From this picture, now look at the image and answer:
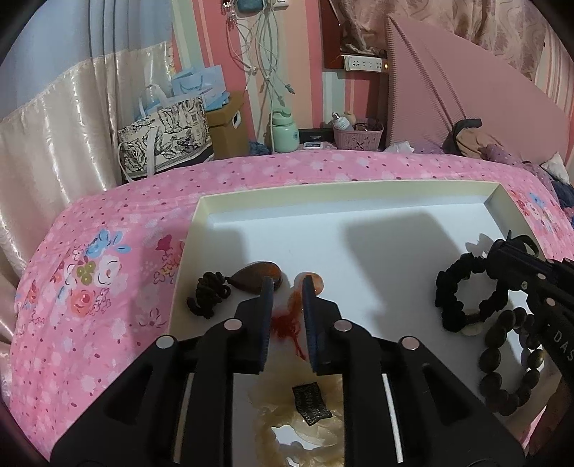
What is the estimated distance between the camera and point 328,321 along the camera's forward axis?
0.275ft

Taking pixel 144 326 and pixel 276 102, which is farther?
pixel 276 102

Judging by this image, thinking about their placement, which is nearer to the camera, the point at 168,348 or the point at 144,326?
the point at 168,348

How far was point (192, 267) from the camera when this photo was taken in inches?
5.66

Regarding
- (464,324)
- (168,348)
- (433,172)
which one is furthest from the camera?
(433,172)

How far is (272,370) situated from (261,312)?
0.047 meters

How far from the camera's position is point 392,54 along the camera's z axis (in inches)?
20.21

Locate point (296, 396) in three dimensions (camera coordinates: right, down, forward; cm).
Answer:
(0.5, 8.7, 9.1)

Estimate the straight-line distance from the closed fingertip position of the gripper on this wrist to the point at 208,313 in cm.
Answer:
5.8

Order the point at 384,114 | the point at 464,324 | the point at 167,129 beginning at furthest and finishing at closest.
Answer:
the point at 384,114
the point at 167,129
the point at 464,324

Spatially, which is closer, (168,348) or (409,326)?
(168,348)

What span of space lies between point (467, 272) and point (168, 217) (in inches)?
10.90

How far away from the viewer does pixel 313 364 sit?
6.6cm

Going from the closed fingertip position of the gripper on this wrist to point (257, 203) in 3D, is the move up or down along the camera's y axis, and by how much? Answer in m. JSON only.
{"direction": "up", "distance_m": 0.056}

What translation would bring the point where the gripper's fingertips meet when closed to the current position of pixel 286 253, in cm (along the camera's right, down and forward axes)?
(0.0, -1.6, 4.1)

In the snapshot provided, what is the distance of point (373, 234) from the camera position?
0.579ft

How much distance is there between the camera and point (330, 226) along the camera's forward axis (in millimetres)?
185

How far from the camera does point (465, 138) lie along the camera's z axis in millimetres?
616

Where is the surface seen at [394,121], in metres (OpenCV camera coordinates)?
(0.392, -0.390, 0.668)

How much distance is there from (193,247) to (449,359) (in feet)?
0.667

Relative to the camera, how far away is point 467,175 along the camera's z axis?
0.711 ft

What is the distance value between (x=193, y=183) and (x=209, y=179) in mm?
21

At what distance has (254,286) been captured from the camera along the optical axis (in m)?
0.149

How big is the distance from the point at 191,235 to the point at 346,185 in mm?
128

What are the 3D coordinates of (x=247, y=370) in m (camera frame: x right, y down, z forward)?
(-0.014, 0.049, 0.064)

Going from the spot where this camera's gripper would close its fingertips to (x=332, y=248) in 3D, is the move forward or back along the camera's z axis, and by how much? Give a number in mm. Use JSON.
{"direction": "forward", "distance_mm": 41}

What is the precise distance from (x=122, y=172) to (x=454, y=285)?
0.629 m
